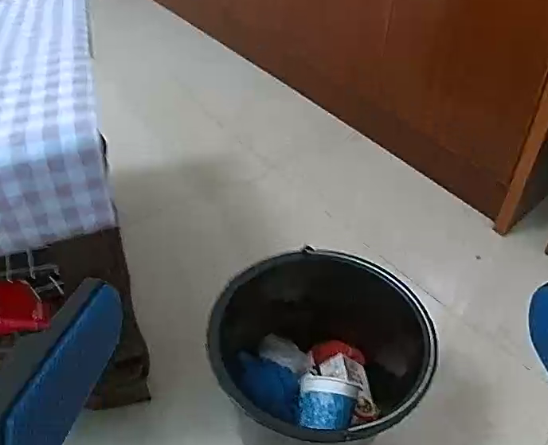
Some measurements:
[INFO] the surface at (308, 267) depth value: 59.0 centimetres
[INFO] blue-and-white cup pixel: (325, 400)
